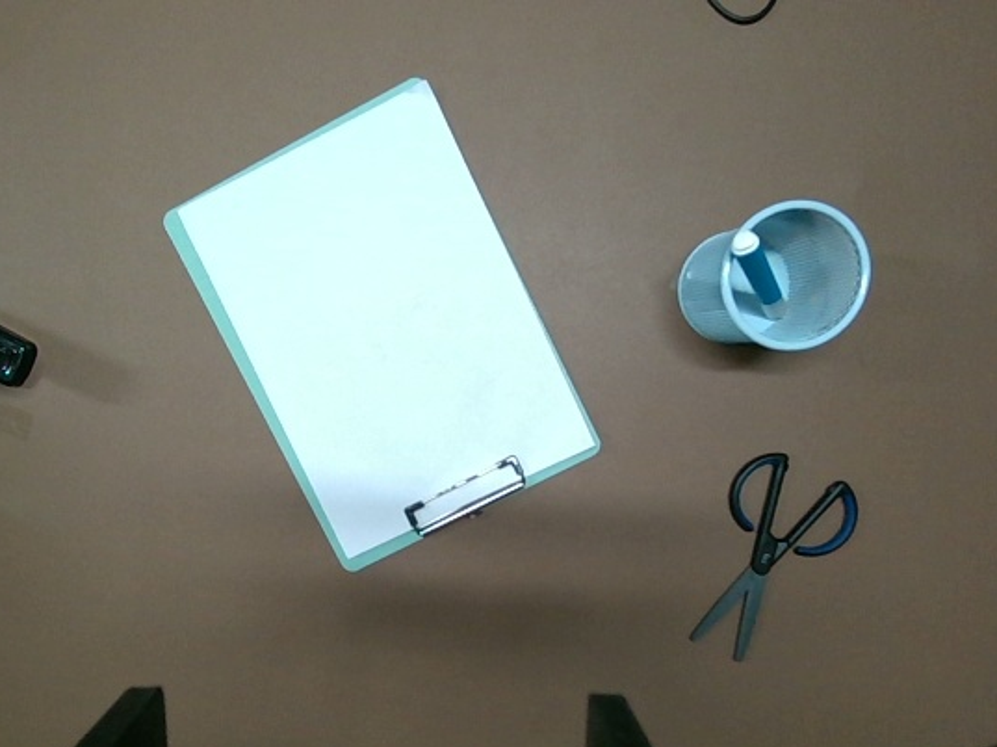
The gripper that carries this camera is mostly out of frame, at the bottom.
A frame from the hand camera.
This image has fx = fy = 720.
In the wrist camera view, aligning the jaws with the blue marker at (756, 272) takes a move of 22 centimeters right and 14 centimeters up.
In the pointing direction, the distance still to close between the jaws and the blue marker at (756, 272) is 30 centimeters.
